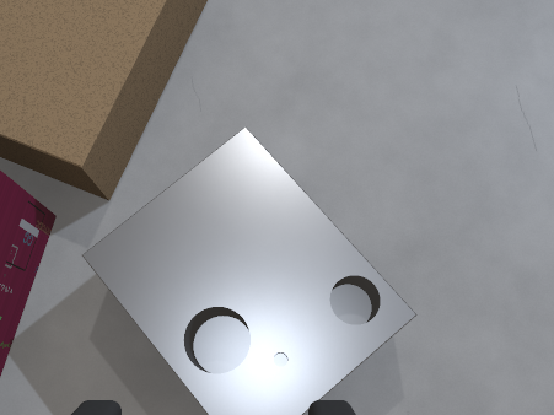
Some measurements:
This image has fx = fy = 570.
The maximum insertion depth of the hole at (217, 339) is 4 cm.
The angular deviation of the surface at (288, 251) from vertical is 90°.
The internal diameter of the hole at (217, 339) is 3 cm.
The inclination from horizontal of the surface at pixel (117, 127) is 90°.
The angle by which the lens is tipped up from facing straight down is 18°.
